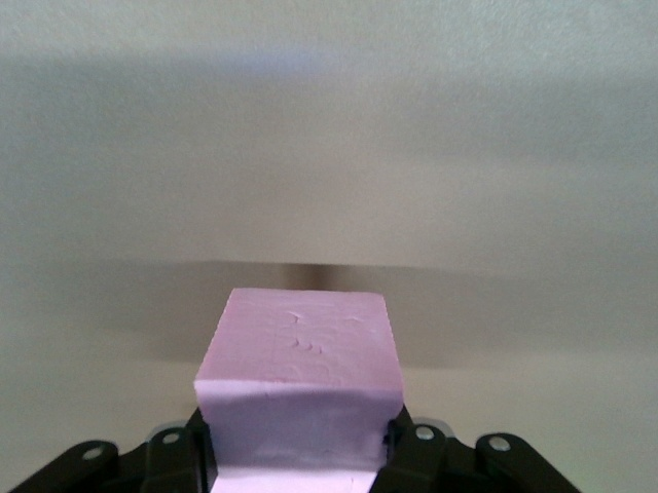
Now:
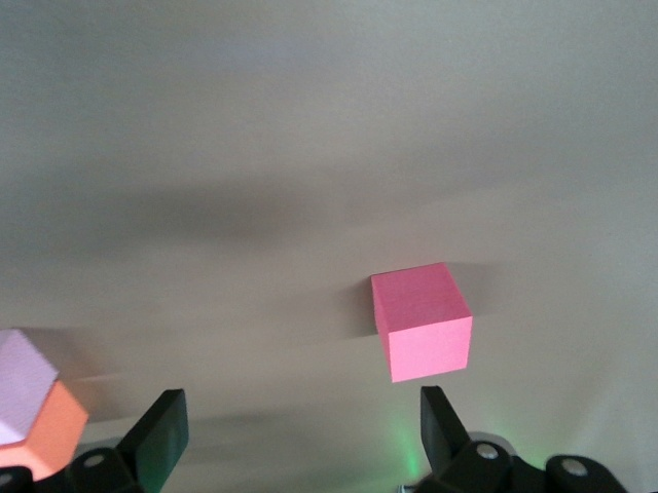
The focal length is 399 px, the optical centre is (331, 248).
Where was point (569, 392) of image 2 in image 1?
out of view
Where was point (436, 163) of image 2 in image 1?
out of view
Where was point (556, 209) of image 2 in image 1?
out of view
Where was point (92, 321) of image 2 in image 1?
[452, 315]
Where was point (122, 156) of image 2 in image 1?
out of view
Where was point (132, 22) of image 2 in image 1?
out of view
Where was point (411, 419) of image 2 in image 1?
out of view
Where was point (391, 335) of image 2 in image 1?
out of view
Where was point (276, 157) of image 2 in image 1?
out of view
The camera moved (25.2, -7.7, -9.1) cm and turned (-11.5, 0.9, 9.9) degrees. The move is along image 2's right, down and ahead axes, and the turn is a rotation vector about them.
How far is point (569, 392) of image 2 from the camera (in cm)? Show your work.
Same point in image 1: out of view, so can't triangulate
Depth ≈ 46.1 cm
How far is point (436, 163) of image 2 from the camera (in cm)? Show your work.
Same point in image 1: out of view, so can't triangulate
Depth ≈ 26.1 cm
